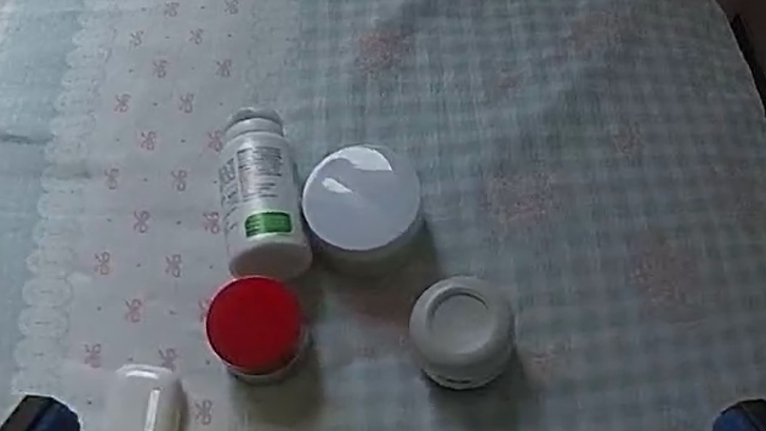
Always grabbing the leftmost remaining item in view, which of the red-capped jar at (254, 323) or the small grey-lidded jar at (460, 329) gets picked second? the small grey-lidded jar
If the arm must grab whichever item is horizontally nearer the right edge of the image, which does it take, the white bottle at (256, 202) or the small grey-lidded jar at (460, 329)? the small grey-lidded jar
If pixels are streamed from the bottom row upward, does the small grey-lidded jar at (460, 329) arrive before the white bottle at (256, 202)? yes
